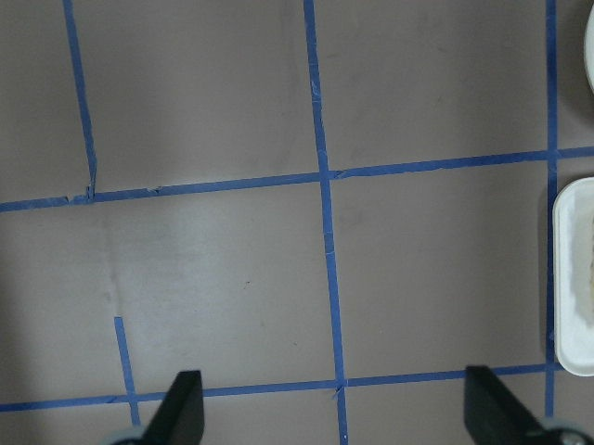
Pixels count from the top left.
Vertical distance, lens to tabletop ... 18 inches
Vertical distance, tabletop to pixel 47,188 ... 0 inches
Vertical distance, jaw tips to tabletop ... 12 inches
